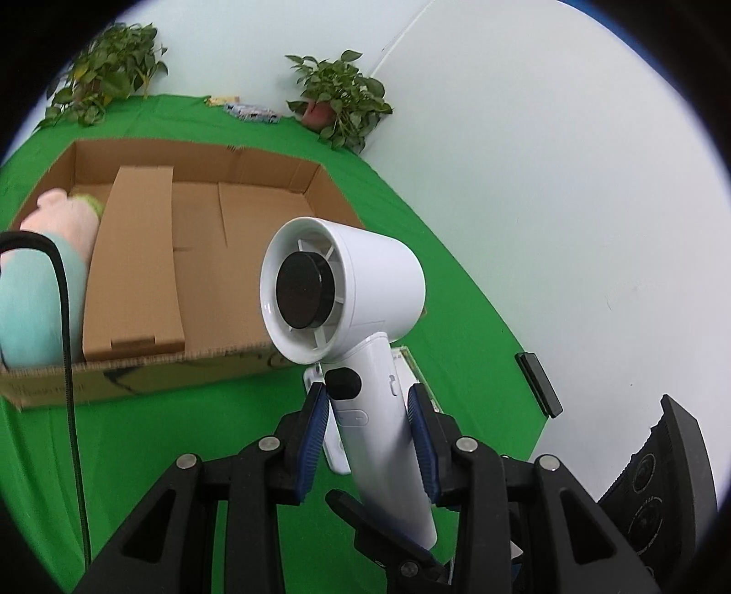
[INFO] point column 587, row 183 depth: 46.5 cm
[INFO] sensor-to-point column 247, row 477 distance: 6.2 cm
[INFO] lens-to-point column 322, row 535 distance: 18.0 cm
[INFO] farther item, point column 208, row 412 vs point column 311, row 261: Point column 208, row 412
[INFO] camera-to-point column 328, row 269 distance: 9.7 cm
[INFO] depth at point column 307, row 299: 9.8 cm
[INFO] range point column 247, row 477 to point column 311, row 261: 7.2 cm
